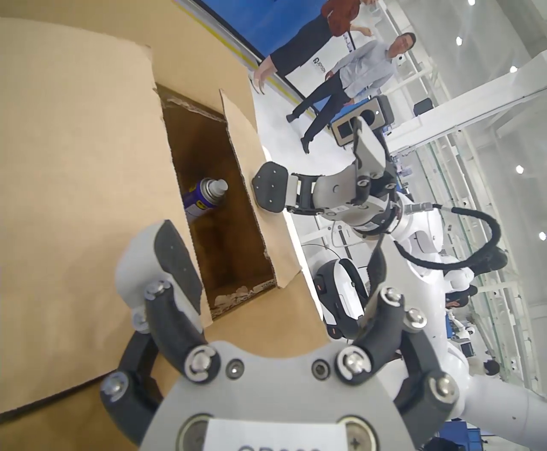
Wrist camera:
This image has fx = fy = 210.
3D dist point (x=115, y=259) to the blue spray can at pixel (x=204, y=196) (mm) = 161
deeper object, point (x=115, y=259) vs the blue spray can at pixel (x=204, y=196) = blue spray can at pixel (x=204, y=196)
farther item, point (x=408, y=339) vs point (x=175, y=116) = point (x=175, y=116)
